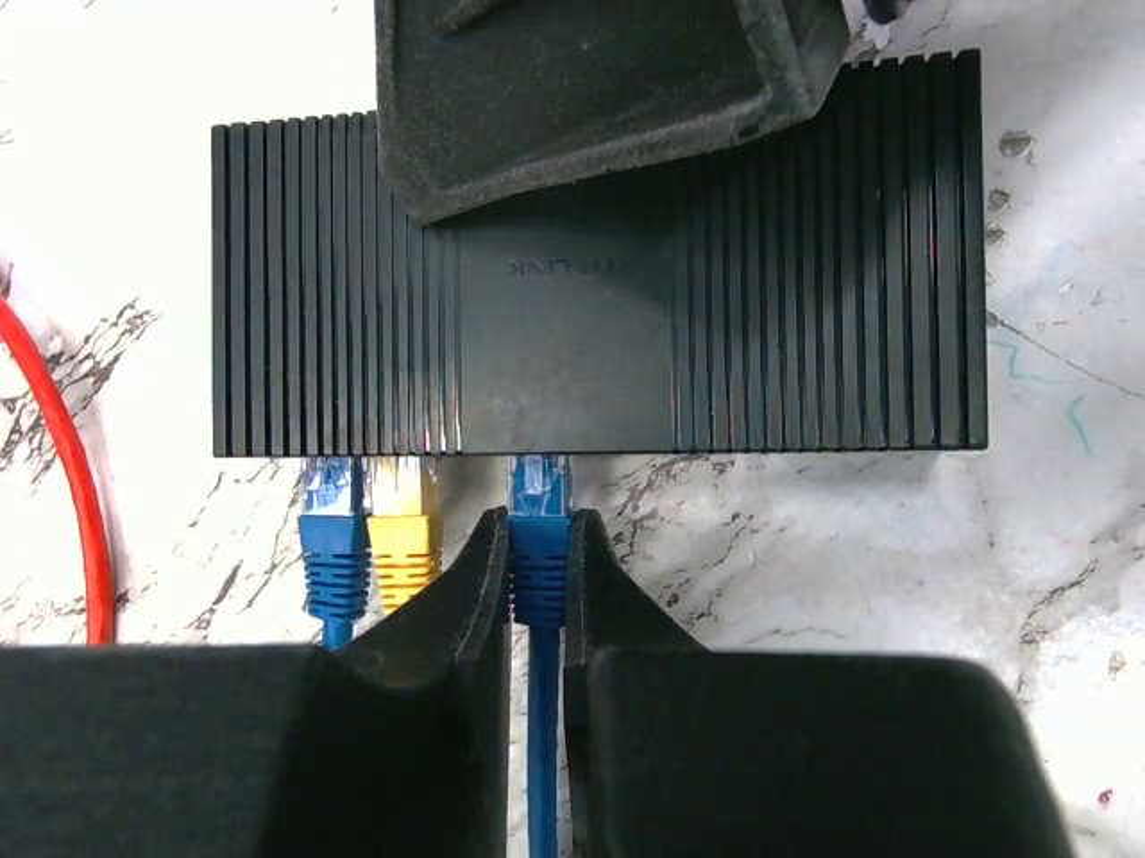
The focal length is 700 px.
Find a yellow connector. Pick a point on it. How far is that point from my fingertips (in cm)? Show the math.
Where the fingertips would meet: pixel (546, 526), depth ≈ 14.9 cm
Yellow connector: pixel (403, 526), depth ≈ 14.0 cm
Ahead = object depth - fingertip depth = 14.0 - 14.9 = -0.9 cm
Right of the fingertips ≈ -2.8 cm
Down from the fingertips ≈ -0.1 cm
Distance = √(ahead² + right² + down²) = √((-0.9)² + (-2.8)² + (-0.1)²) = 2.9 cm
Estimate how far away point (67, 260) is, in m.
0.199
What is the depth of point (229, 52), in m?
0.191
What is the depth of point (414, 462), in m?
0.137
